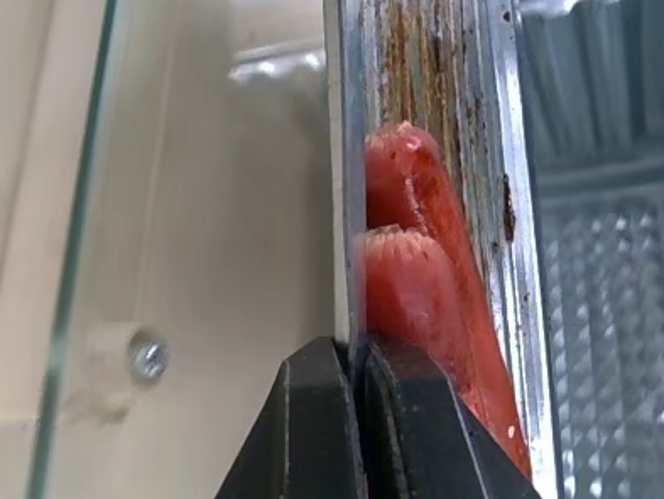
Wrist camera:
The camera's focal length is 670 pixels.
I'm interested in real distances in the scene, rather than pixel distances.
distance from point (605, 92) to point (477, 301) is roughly 31.1 centimeters
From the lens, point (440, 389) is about 7.1 centimeters away.
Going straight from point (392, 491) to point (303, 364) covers 2.4 centimeters.
